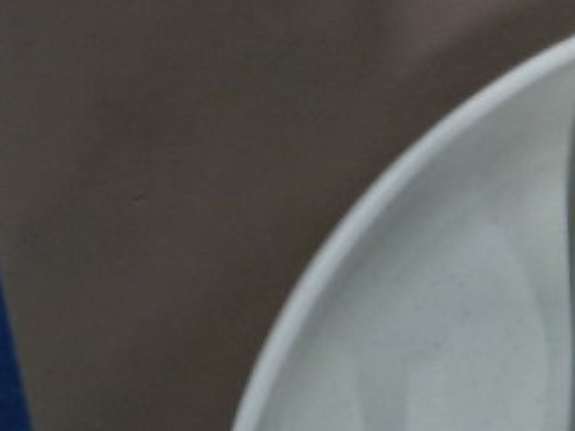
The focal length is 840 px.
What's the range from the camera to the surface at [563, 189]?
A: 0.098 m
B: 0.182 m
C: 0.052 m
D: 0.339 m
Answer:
B
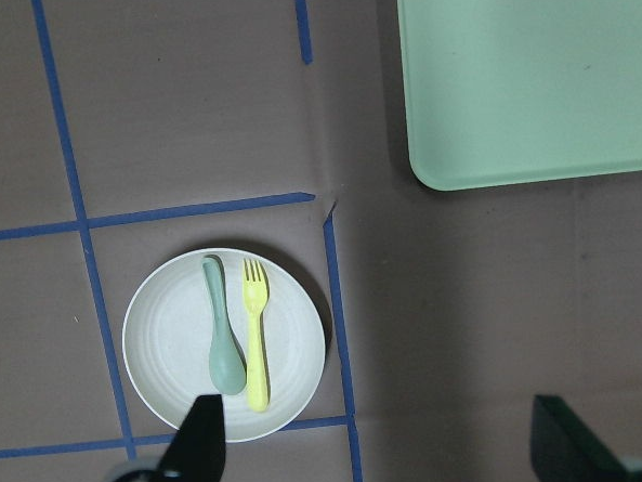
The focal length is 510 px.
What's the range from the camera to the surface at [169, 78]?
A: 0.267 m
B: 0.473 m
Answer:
B
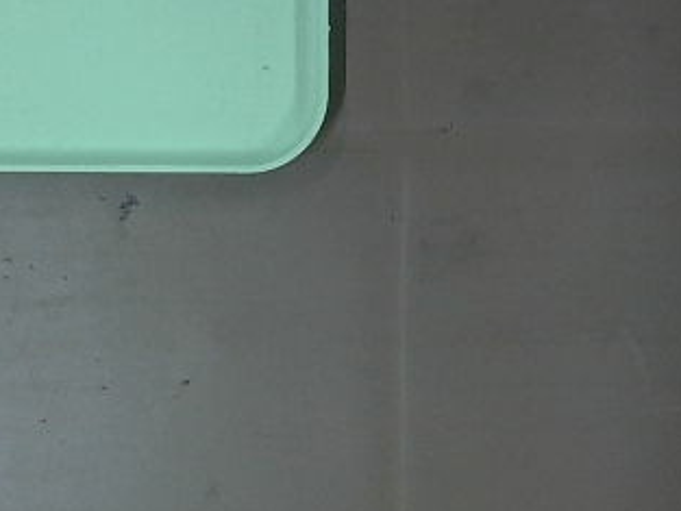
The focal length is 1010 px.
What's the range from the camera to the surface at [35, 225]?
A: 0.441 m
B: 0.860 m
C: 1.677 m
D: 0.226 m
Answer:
A
